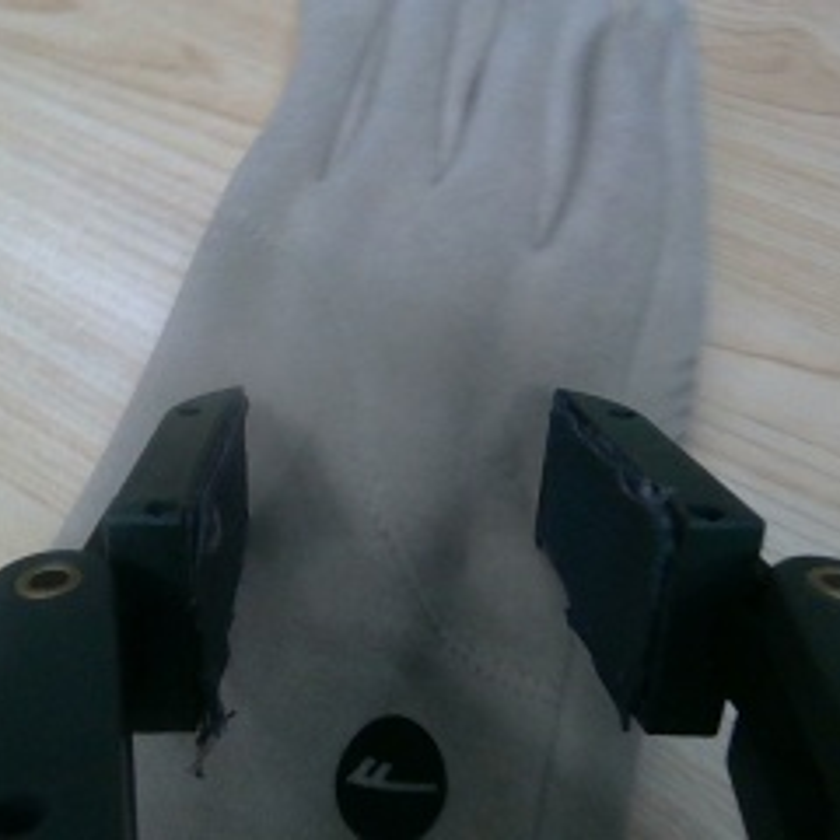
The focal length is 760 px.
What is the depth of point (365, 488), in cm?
10.0
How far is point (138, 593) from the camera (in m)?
0.070
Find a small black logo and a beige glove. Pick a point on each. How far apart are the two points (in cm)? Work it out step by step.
Small black logo: pixel (390, 768), depth ≈ 8.8 cm
Beige glove: pixel (449, 264), depth ≈ 12.0 cm
Gap in the image plane ≈ 6.6 cm
Depth gap = 12.0 - 8.8 = 3.2 cm
Distance = √(gap in the image plane² + depth gap²) = √(6.6² + 3.2²) = 7.3 cm
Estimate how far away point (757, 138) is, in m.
0.157
